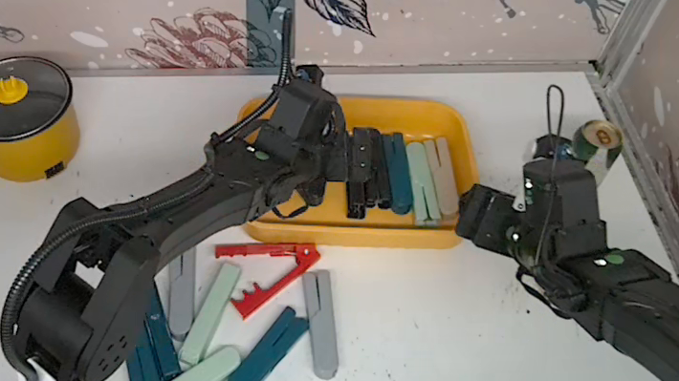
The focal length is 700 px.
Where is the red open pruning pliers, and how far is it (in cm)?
(251, 302), 94.0 cm
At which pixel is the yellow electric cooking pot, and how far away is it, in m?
(21, 124), 1.100 m
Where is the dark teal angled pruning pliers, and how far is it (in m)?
(286, 334), 0.903 m
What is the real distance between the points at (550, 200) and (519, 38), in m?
0.62
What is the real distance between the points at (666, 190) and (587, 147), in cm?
24.1
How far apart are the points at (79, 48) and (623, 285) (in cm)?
93.7
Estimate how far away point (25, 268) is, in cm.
49.1
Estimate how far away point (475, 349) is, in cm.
90.0
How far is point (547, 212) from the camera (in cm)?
66.2
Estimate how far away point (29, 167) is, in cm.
107.4
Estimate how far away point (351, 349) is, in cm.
90.6
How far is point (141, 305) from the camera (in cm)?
55.3
